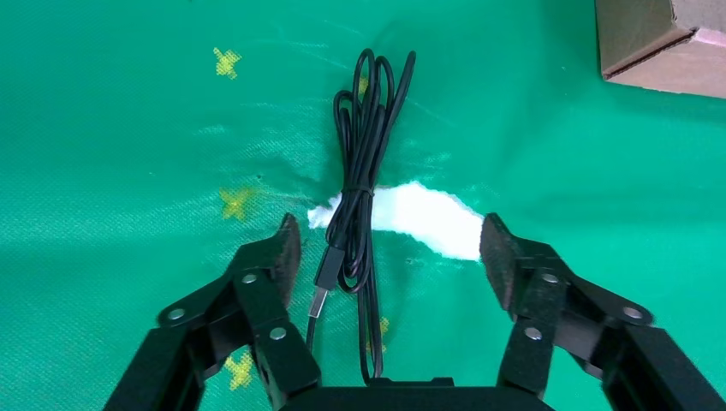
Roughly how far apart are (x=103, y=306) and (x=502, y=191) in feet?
0.86

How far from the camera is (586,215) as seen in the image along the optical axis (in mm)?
272

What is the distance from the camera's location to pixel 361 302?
22.9cm

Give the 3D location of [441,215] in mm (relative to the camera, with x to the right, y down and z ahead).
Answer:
(51, 4, 250)

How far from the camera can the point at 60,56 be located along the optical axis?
21.3 cm

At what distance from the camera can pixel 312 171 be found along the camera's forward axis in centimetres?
23.8

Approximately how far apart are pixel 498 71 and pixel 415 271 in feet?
0.50

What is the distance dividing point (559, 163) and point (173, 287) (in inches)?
10.67

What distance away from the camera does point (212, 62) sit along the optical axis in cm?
23.4

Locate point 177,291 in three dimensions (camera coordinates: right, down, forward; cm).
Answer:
(-11.1, 4.8, 22.0)

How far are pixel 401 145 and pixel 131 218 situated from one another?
0.564 feet

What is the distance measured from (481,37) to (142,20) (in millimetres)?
221

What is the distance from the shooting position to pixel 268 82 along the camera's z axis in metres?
0.24

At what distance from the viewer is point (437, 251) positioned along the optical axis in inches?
9.75

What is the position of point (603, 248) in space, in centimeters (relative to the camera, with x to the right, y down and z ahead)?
(17.6, 2.9, 27.5)

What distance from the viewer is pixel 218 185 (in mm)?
227

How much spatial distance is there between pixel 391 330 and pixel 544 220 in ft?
0.44

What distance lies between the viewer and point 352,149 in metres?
0.23
